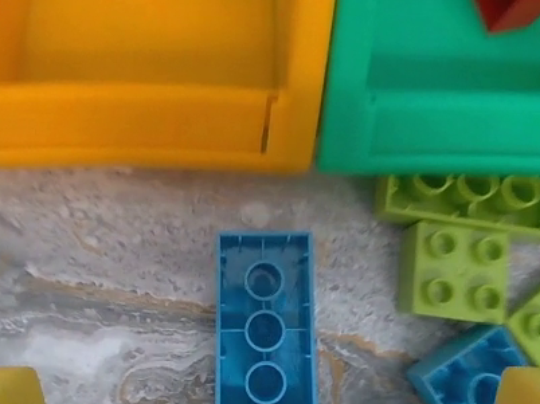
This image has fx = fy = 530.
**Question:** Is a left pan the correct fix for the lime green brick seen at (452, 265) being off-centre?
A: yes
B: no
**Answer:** B: no

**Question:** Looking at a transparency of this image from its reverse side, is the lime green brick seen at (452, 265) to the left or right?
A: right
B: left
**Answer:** B: left

